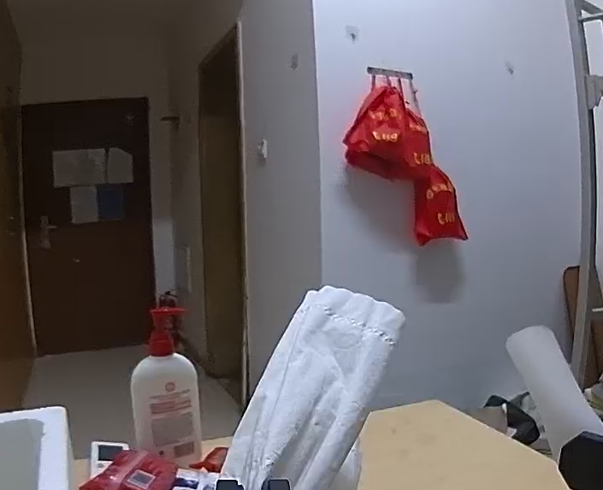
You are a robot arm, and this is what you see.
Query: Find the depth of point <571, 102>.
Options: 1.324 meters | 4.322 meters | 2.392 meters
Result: 2.392 meters
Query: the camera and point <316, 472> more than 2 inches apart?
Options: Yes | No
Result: Yes
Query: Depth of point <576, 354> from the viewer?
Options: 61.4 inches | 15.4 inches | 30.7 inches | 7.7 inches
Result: 61.4 inches
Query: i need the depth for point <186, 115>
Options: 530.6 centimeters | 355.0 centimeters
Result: 355.0 centimeters
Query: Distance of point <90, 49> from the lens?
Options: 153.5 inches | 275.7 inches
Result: 153.5 inches
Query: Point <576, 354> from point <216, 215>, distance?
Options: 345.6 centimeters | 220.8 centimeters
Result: 220.8 centimeters
